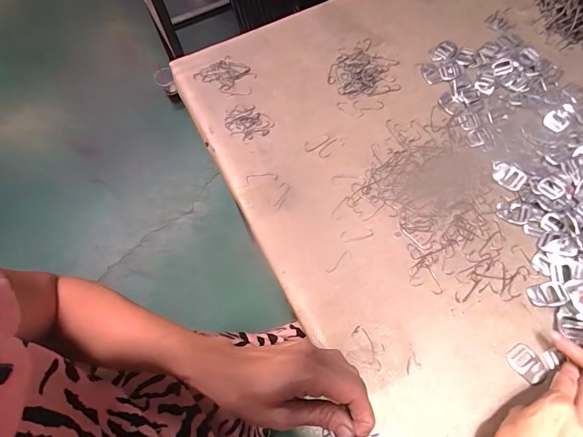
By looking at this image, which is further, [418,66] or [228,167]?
[418,66]

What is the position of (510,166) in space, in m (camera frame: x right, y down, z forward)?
(0.297, -0.070, 0.502)

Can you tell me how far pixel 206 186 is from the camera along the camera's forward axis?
1390mm

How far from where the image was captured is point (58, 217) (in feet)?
5.127

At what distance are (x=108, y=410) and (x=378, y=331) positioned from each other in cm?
28.4

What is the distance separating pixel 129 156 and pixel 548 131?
4.759 ft

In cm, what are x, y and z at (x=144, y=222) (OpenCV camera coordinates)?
(-53.9, 1.4, 136.2)

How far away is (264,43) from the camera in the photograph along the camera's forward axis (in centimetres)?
61.8

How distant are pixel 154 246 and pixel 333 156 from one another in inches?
38.40

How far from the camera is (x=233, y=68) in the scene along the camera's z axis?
593 millimetres

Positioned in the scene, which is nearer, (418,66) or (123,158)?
(418,66)

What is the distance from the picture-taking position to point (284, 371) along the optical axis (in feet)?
0.854

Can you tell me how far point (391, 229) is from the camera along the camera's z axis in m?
0.479

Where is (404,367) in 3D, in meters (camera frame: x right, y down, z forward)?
(0.125, 0.165, 0.411)

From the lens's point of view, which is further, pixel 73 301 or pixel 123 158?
pixel 123 158

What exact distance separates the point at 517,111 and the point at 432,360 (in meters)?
0.383

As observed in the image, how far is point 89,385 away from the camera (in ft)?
1.040

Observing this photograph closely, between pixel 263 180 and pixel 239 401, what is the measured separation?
0.309 meters

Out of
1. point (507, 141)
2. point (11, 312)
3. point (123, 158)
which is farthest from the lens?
point (123, 158)

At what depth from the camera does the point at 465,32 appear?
60.5 centimetres

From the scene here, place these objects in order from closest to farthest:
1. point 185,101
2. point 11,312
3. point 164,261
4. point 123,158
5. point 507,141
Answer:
point 11,312 < point 507,141 < point 185,101 < point 164,261 < point 123,158

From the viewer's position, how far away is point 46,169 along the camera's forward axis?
166.0 cm

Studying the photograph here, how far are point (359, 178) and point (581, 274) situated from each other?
0.282 m
